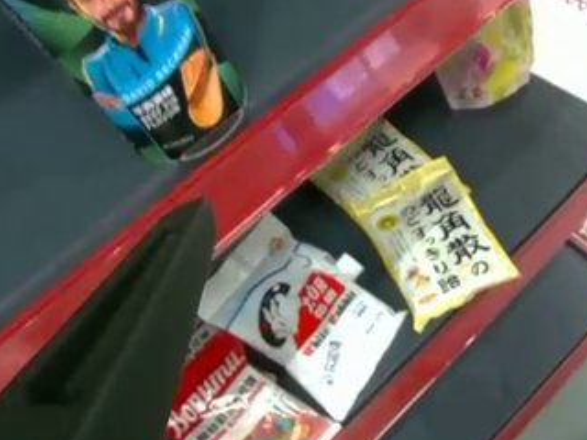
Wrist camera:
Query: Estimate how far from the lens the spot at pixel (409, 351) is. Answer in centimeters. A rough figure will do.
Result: Roughly 65 centimeters from the viewpoint.
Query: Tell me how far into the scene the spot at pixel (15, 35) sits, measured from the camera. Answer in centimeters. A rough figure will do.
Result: Somewhere near 44 centimeters.
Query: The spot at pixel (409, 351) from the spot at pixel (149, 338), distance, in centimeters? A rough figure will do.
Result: Just about 59 centimeters.
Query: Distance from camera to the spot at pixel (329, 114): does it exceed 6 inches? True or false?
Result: True
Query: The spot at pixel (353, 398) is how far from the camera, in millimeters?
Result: 641 millimeters.
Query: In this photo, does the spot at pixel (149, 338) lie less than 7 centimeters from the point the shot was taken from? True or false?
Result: False
